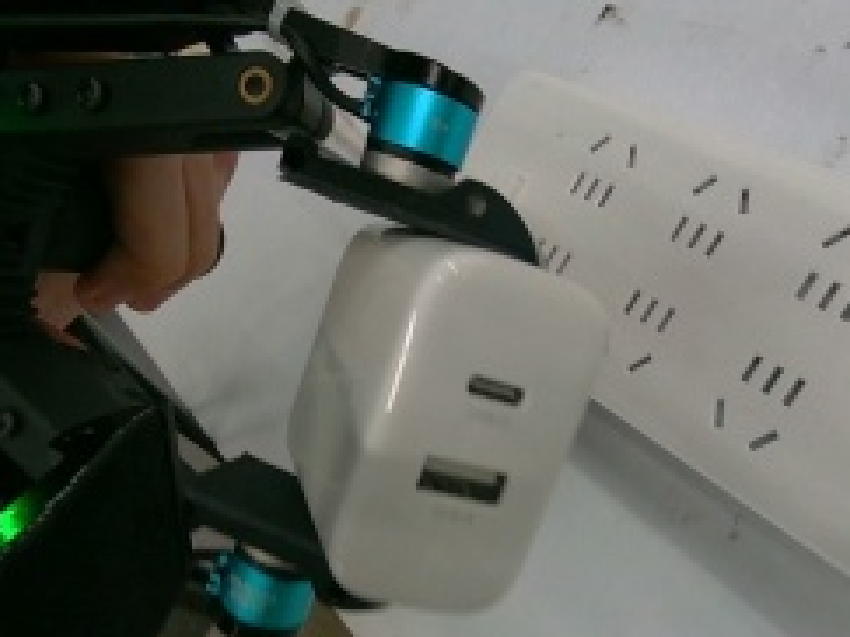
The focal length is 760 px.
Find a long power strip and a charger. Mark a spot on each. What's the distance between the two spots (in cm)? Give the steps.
Long power strip: pixel (813, 299), depth ≈ 19.3 cm
Charger: pixel (459, 348), depth ≈ 7.4 cm
Difference across the image ≈ 9.3 cm
Depth difference = 19.3 - 7.4 = 11.9 cm
Distance = √(difference across the image² + depth difference²) = √(9.3² + 11.9²) = 15.1 cm
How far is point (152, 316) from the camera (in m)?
0.457
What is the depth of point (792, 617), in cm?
20.3
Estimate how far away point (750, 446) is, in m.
0.194
